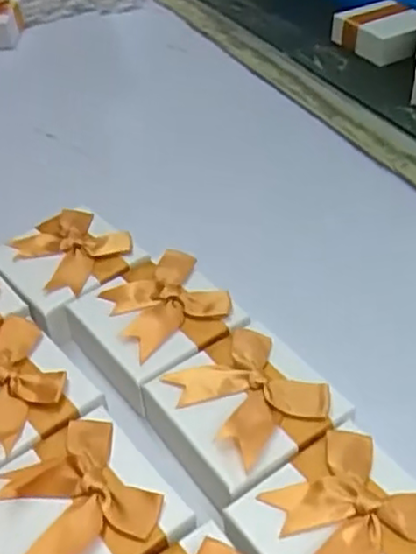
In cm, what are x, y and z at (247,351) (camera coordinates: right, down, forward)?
(1.9, 3.6, 32.6)

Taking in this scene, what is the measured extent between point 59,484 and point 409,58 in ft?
1.593

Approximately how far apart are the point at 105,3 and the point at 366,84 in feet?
1.104

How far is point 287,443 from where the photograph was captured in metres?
0.287

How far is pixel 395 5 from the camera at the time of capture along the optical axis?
0.611 metres

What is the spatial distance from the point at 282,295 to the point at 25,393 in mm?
458

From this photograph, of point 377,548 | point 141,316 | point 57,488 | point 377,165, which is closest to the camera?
point 377,548

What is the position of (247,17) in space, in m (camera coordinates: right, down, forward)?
(0.042, -0.277, 0.719)

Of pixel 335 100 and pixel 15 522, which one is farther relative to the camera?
pixel 335 100

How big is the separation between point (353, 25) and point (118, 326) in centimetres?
42.6

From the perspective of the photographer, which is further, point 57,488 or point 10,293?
point 10,293

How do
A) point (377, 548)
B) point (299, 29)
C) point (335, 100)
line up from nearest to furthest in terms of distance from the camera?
point (377, 548)
point (335, 100)
point (299, 29)

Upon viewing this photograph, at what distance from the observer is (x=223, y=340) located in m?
0.334

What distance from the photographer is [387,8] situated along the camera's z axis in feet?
1.996

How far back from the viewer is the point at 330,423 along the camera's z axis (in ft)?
0.964

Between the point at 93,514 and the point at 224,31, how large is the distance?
532mm

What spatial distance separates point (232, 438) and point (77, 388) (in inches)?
3.33

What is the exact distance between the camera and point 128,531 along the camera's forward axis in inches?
10.26

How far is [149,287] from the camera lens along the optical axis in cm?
35.9

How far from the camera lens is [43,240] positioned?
1.313ft

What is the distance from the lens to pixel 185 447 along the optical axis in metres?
0.303

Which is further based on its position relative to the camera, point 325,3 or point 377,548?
point 325,3

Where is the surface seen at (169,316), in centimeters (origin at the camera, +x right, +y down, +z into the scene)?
(-2.0, 2.0, 34.4)
